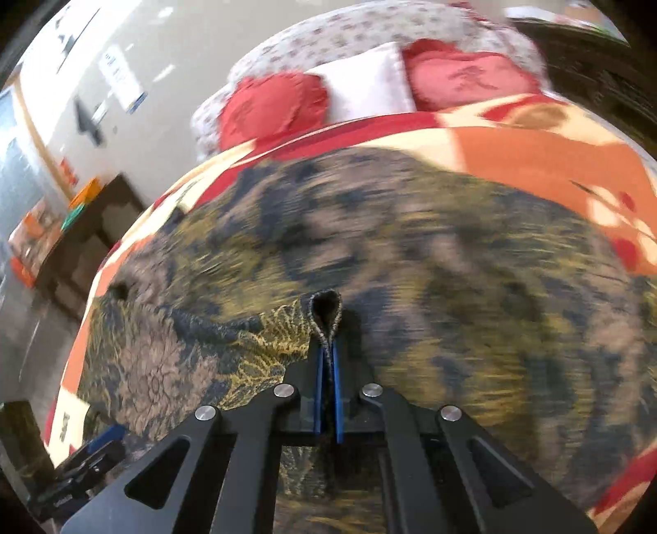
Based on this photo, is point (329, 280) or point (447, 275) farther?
point (329, 280)

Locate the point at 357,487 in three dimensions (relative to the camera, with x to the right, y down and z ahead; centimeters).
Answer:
(1.2, 9.1, 8.0)

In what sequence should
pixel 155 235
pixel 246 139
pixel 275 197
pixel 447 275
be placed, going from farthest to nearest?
pixel 246 139 > pixel 155 235 > pixel 275 197 > pixel 447 275

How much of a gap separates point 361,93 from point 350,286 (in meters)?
0.596

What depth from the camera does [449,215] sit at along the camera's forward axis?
111mm

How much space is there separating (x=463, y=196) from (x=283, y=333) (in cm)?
12.3

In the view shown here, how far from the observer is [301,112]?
0.499 metres

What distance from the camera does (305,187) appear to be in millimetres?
153

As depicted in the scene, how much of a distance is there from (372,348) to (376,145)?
162 millimetres

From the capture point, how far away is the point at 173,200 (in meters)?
0.332

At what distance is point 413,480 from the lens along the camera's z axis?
41 millimetres

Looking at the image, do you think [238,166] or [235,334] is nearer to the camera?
[235,334]

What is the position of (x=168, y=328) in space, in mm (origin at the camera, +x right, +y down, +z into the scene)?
(-127, 42, 167)

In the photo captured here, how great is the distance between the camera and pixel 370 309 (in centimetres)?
12.6

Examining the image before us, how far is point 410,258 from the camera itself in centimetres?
11.9

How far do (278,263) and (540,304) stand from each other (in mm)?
150

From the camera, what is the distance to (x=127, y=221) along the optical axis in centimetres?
147.4

